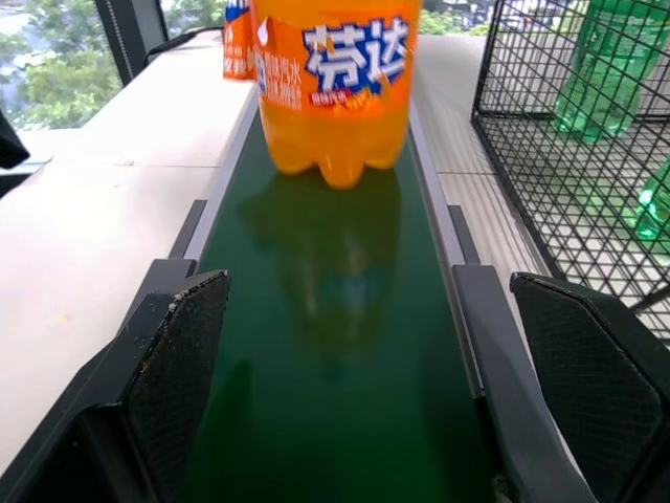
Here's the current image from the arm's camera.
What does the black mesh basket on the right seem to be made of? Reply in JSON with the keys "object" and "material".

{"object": "black mesh basket", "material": "metal wire"}

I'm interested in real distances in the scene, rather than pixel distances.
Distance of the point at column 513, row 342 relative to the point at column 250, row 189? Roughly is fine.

12 centimeters

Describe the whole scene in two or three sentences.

A bottle of orange drink with Chinese lettering on its label stands on a shiny dark green strip that runs between grey rails, with another orange-labelled item behind it. To the right is a black wire basket with green bottles in it, and pale surfaces lie on both sides of the strip. Windows in the background show greenery outside, and black gripper fingers reach in from the lower corners.

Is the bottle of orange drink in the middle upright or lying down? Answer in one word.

Upright

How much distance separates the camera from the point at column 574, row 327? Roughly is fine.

8 centimeters

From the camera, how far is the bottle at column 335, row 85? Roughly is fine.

15 centimeters

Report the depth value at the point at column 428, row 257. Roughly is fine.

15 centimeters

